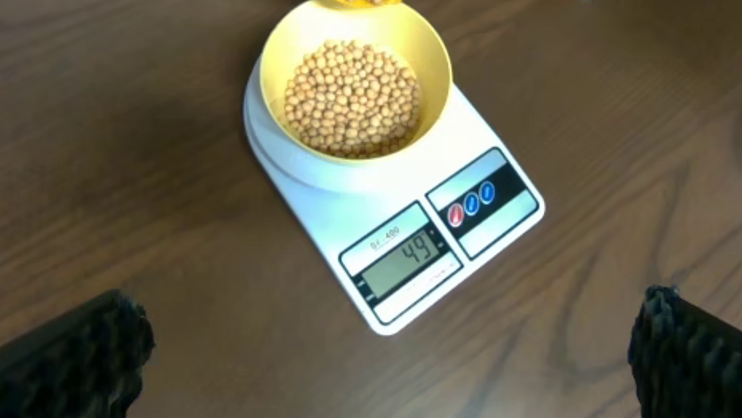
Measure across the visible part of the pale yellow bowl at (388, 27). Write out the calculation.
Real size ~ 11.8 cm
Opposite edges: (261, 74), (448, 89)
Apparent size = sqrt((448 - 261)**2 + (89 - 74)**2) = 188 px
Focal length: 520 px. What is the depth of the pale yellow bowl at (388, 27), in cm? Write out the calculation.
Depth = focal length * real size / apparent size = 520 * 11.8 / 188 = 32.6 cm
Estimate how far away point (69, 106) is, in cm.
37.9
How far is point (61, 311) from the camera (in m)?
0.327
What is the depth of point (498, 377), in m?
0.342
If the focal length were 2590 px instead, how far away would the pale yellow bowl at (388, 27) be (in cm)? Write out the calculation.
Depth = focal length * real size / apparent size = 2590 * 11.8 / 188 = 162.6 cm
